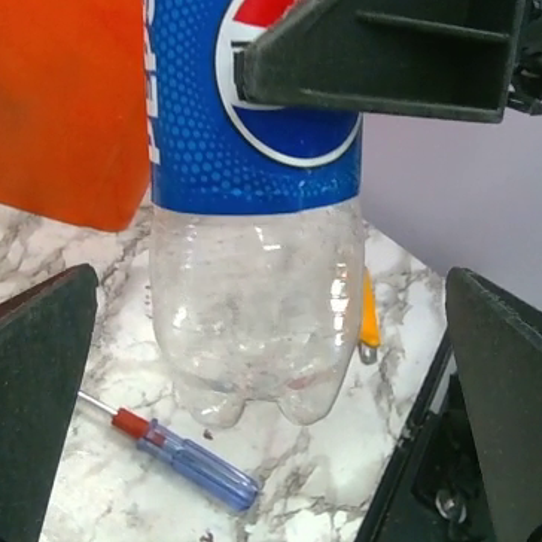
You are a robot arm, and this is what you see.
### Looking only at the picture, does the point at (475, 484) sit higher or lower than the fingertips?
In the picture, the point at (475, 484) appears lower than the fingertips.

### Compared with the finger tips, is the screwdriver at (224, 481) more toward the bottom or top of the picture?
The screwdriver at (224, 481) is nearer the bottom of the picture than the finger tips.

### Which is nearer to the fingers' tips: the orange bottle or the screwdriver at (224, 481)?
Of the screwdriver at (224, 481) and the orange bottle, the fingertips are closer to the screwdriver.

